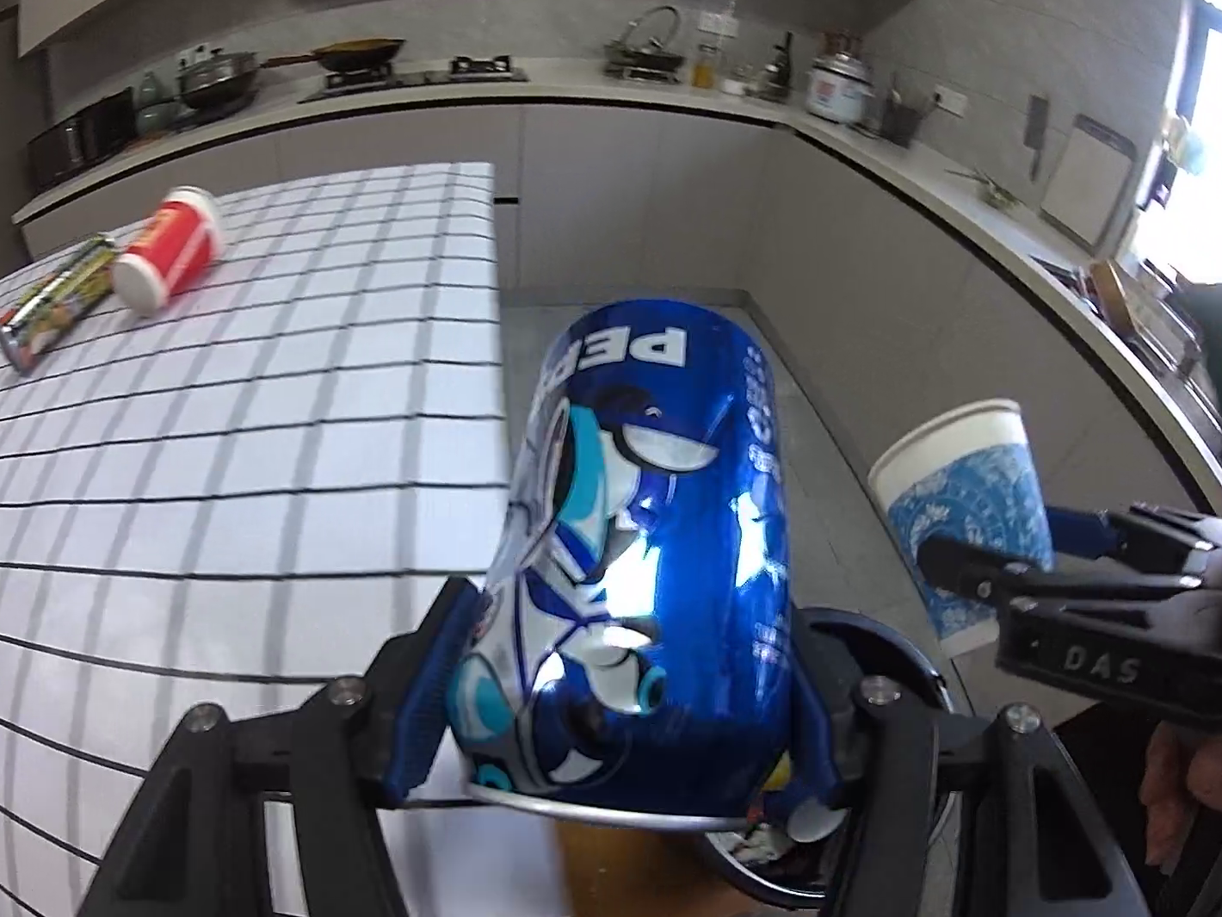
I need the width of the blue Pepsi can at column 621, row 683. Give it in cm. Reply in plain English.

The blue Pepsi can at column 621, row 683 measures 5.4 centimeters across.

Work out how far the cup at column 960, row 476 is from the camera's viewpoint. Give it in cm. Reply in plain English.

Relative to the camera, the cup at column 960, row 476 sits at a depth of 14.5 centimeters.

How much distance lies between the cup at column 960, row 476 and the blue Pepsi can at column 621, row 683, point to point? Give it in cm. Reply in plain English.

A straight line from the cup at column 960, row 476 to the blue Pepsi can at column 621, row 683 would be 13.7 centimeters long.

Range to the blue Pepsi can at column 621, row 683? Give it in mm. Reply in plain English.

Measured from the camera, the blue Pepsi can at column 621, row 683 is 74 millimeters away.

